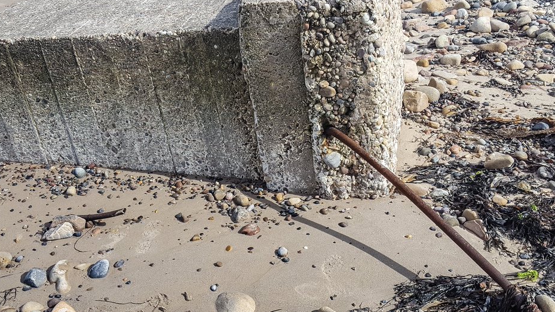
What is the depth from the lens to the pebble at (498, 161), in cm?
339.5
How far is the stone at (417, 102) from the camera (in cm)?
414.8
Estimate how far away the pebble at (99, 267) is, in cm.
290.4
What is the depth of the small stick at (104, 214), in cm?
329.5
